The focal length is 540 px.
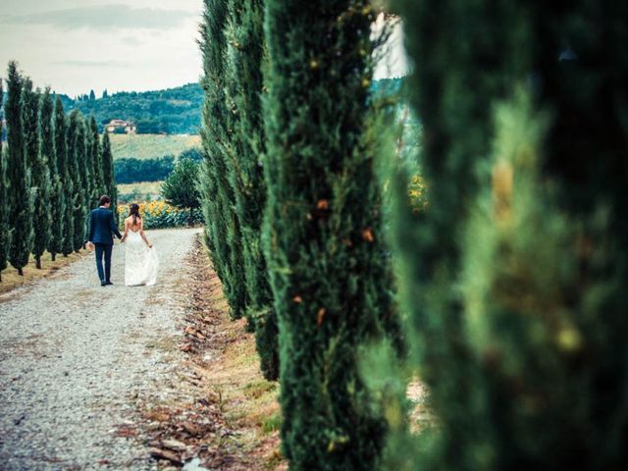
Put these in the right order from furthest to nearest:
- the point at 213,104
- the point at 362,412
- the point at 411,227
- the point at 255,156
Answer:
the point at 213,104
the point at 255,156
the point at 362,412
the point at 411,227

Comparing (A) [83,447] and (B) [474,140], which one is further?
(A) [83,447]

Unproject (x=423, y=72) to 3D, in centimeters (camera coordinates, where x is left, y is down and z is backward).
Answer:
(-35, -52, -172)

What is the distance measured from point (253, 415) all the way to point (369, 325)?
9.92ft

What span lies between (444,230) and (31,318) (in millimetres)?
11275

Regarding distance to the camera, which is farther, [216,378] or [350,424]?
[216,378]

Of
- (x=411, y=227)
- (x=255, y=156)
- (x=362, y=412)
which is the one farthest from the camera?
(x=255, y=156)

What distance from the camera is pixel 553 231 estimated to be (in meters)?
1.31

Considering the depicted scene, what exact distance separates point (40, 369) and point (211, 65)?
6536mm

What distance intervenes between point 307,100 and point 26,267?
60.9 feet

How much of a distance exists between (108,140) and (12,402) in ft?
98.3

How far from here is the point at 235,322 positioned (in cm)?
1092

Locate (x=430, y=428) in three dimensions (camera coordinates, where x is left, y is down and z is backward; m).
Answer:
(-0.52, 0.86, -2.43)

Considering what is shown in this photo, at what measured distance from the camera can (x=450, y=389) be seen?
158 cm

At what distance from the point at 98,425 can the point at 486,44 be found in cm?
549

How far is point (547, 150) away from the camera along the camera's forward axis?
156 cm

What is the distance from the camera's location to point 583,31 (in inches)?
57.7

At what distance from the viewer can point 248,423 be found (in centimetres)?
582

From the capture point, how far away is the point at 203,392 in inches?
269

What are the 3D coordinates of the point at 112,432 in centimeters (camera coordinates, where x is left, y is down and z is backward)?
(201, 196, -541)

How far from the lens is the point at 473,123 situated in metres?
1.57

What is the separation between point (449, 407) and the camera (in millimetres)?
1582

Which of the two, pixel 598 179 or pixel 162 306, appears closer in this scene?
pixel 598 179
